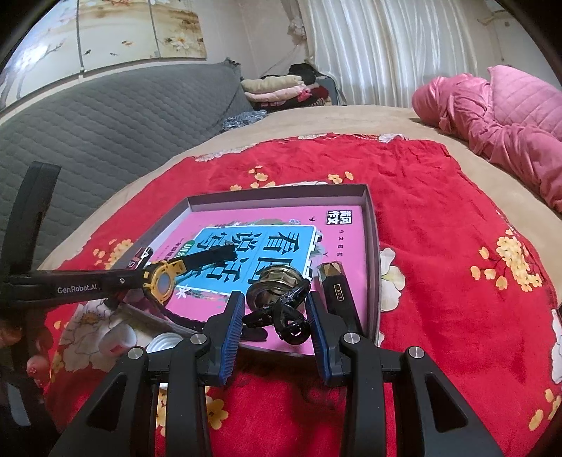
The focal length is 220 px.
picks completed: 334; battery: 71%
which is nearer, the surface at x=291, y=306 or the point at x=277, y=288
surface at x=291, y=306

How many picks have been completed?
334 picks

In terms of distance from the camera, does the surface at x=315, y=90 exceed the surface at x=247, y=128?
yes

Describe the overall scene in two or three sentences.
A shallow box with a pink inside sits on a red blanket with pale flowers, and it holds a blue printed panel, a round metallic object and some dark items. Black gripper parts reach in from the left and bottom of the view. Behind it are a grey cushioned surface, a small stack of folded cloth, a pink quilted cover and a pale curtain.

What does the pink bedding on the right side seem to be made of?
It seems to be made of soft, quilted fabric.

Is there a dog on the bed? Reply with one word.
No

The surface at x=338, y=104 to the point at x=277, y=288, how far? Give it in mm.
2711

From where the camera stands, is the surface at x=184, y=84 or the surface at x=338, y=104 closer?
surface at x=184, y=84

